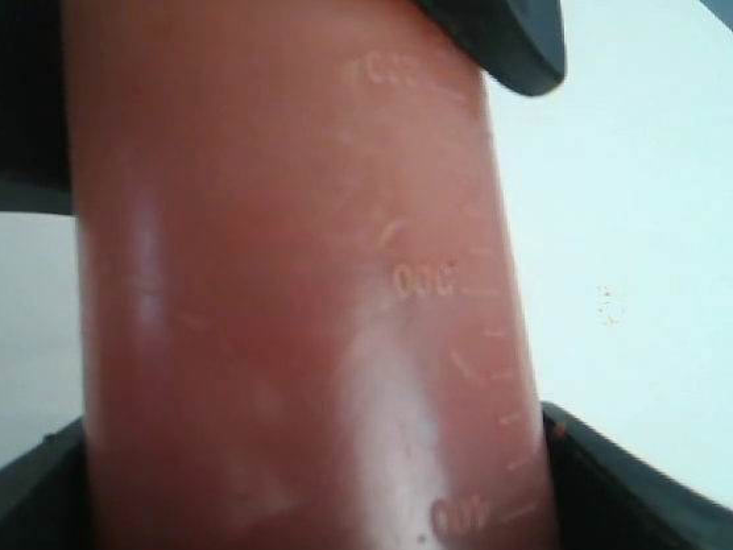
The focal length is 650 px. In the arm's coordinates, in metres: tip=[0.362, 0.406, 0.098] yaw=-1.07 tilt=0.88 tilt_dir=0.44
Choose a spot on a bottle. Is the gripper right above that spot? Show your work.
Bottle: pixel (297, 330)
Going straight down, the gripper lands at: (318, 471)
Offset right in the picture ≈ -0.008 m
Offset up in the picture ≈ 0.003 m
Picture right, in the arm's axes = (cos(yaw), sin(yaw)) = (cos(-1.07), sin(-1.07)) = (0.480, -0.877)
Picture up, in the arm's axes = (-sin(yaw), cos(yaw)) = (0.877, 0.480)
Move = offset right · picture right + offset up · picture up = -0.008 · (0.480, -0.877) + 0.003 · (0.877, 0.480) = (-0.001, 0.008) m
Target = tip + move = (0.362, 0.406) + (-0.001, 0.008) = (0.361, 0.414) m
Distance to move = √((-0.001)² + 0.008²) = 0.008 m
Lined up (within 0.02 m)? 0.008 < 0.02, so yes
